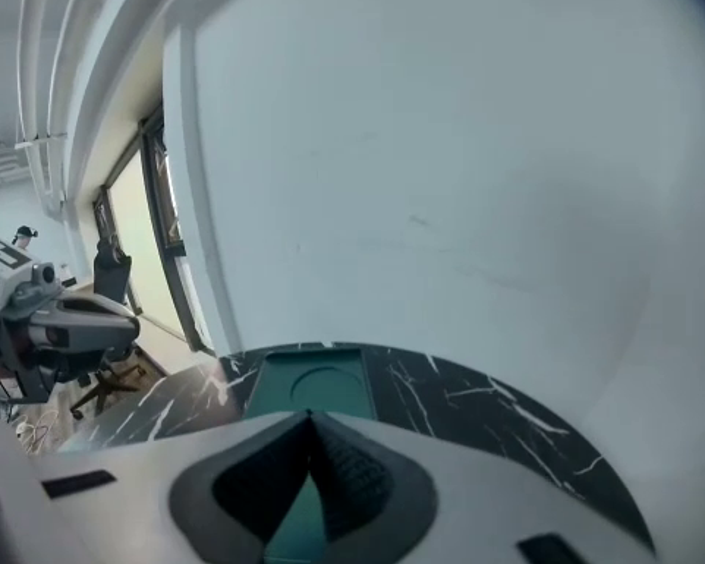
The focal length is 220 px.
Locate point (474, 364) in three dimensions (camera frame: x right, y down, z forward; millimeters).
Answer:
(222, 142, 366)

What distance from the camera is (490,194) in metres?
0.29

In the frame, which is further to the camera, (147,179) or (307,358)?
(147,179)

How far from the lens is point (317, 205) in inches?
15.83

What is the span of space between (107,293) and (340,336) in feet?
5.21

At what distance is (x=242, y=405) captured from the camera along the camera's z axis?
28.0 cm

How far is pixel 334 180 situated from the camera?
37.4cm

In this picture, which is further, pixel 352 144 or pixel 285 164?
pixel 285 164

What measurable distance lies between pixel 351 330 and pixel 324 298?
8.8 cm

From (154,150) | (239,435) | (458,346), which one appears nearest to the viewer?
(239,435)

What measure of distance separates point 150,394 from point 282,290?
1.168 feet

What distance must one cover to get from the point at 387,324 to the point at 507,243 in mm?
244

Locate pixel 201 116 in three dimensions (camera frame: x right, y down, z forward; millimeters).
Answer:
(-372, -450, 425)

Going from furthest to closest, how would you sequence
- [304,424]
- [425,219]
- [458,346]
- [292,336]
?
[292,336], [458,346], [425,219], [304,424]

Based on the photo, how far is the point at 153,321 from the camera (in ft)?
5.77

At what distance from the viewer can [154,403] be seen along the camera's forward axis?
246 mm

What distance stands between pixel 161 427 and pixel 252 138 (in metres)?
0.57

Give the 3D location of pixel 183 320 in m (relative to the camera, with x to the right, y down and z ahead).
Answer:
(-1.181, 0.257, 1.260)

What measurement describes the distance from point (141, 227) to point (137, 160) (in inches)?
21.22

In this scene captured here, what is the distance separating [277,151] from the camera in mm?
392

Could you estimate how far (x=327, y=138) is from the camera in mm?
352

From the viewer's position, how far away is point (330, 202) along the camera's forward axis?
39.0 cm

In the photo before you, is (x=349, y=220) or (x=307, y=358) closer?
(x=307, y=358)
